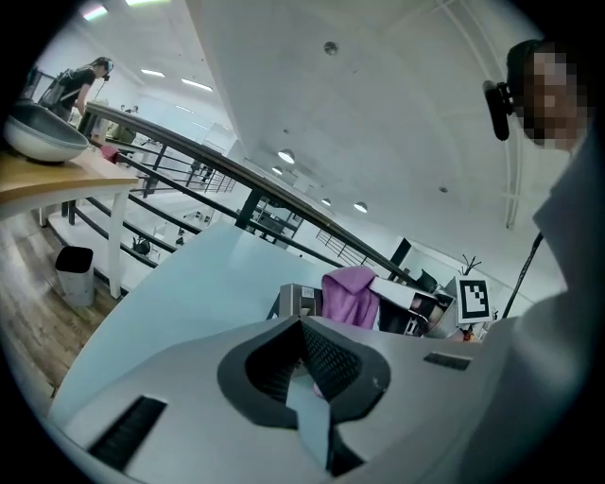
[request] Which of the spot at 399,152 or the spot at 286,150 is the shorter distance from the camera?
[reply] The spot at 399,152 is nearer the lens.
[request] Determine the distance from the spot at 413,269 to the spot at 286,150. Answer in metres.
[reply] Roughly 5.65 m in a straight line.
[request] Could you estimate how much farther the spot at 345,259 is from the camera than the spot at 350,187, in metres?
[reply] 0.78 m farther.
[request] Depth estimate for the spot at 268,162, please. Answer in metres.
[reply] Close to 5.54 m.
[request] From where this photo was taken, how far away is the spot at 413,269, in metres?
[reply] It's about 4.34 m away.
[request] How far is the spot at 393,272 from where the picture was taken, in metres?
[reply] About 1.23 m from the camera.
[request] need distance the spot at 393,272 to the spot at 345,259
Answer in metres.
[reply] I'd say 4.57 m.
